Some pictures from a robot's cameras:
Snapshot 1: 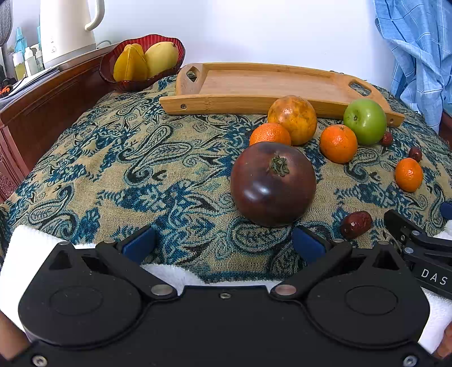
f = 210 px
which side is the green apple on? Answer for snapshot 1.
Right.
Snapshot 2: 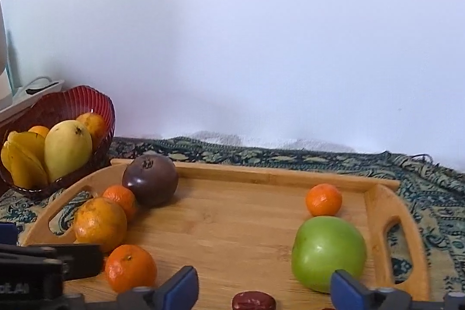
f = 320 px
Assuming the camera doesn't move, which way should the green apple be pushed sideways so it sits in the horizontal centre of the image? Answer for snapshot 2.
Left.
